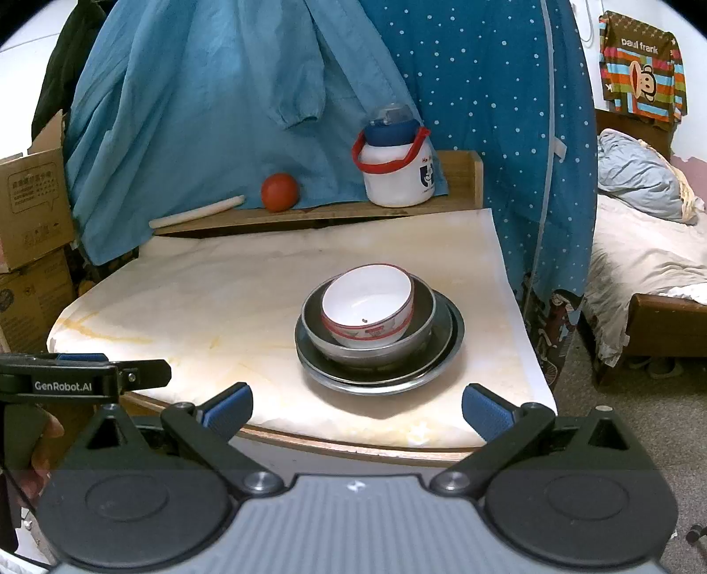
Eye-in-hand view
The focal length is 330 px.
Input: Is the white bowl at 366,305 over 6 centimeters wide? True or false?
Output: true
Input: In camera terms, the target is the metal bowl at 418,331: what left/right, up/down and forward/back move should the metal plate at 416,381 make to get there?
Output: right 0.2 centimeters, up 3.9 centimeters, forward 0.6 centimeters
